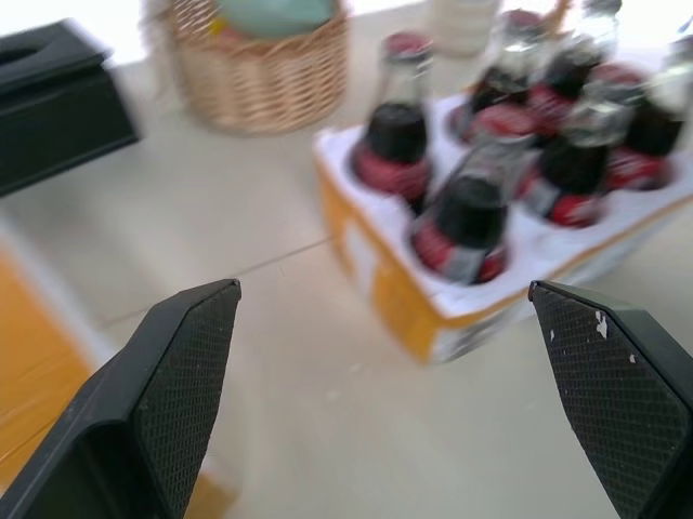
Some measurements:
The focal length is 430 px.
<question>What's the range from the camera to the spot at pixel [17, 105]?
Options: 29 inches | 8 inches | 57 inches | 15 inches</question>
<answer>15 inches</answer>
<question>Checking: how far is the spot at pixel [17, 105] from the spot at pixel [231, 22]?
Options: 16 inches | 8 inches | 58 inches | 30 inches</question>
<answer>8 inches</answer>
<question>Give me the depth of the spot at pixel [406, 244].
Options: 5 inches | 10 inches | 1 inch | 2 inches</question>
<answer>10 inches</answer>
<question>I want the one farther from the camera, the spot at pixel [600, 467] or the spot at pixel [231, 22].
Options: the spot at pixel [231, 22] | the spot at pixel [600, 467]</question>
<answer>the spot at pixel [231, 22]</answer>
<question>What's the camera's distance to the spot at pixel [575, 174]?
Options: 21 inches | 10 inches | 2 inches | 5 inches</question>
<answer>10 inches</answer>
<question>The spot at pixel [395, 254] is how far from the spot at pixel [575, 174]?
Options: 8 inches | 15 inches | 5 inches</question>
<answer>5 inches</answer>
<question>Length of the straight line joining the spot at pixel [441, 347] and the spot at pixel [406, 244]?
Options: 3 inches | 1 inch | 2 inches</question>
<answer>3 inches</answer>
